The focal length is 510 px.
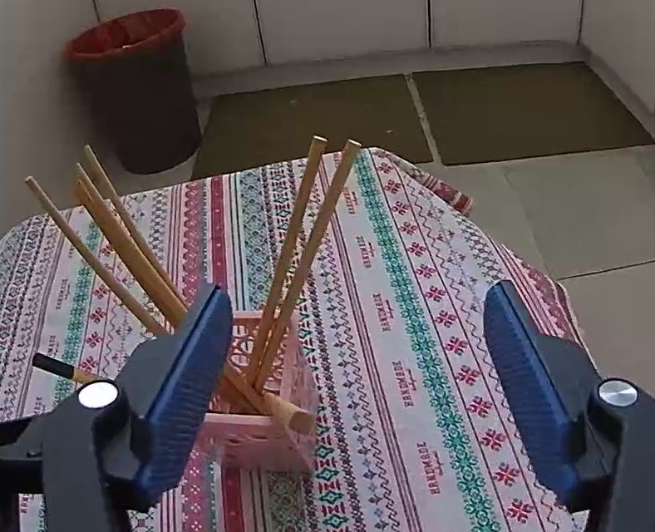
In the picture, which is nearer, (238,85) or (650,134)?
(650,134)

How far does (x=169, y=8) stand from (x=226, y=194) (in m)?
0.760

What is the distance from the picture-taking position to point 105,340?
43.6 cm

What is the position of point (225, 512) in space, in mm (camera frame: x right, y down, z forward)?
(-71, 174, 323)

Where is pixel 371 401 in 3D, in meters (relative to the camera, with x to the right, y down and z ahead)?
(0.032, 0.102, 0.372)

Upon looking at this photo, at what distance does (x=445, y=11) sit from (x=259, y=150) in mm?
540

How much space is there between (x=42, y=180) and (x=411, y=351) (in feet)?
2.591

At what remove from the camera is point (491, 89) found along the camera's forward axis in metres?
1.125

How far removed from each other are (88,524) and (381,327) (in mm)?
364

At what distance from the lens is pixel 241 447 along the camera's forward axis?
30.8 centimetres

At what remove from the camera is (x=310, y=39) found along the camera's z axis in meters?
1.115

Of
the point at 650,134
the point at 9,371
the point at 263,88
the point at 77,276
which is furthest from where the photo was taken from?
the point at 263,88

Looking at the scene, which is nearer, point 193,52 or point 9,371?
point 9,371

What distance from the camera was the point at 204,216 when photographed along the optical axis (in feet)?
1.711

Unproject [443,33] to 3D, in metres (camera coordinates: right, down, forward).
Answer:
(0.276, -0.547, 1.106)

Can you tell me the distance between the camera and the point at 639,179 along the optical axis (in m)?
0.856

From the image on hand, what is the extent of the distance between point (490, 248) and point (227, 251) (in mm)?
249

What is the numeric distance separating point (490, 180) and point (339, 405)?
0.665 meters

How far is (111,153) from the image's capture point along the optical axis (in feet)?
3.683

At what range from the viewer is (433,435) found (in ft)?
1.133

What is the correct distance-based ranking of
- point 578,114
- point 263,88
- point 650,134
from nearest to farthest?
point 650,134
point 578,114
point 263,88

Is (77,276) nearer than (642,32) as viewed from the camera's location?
Yes

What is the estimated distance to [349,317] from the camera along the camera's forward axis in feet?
1.403
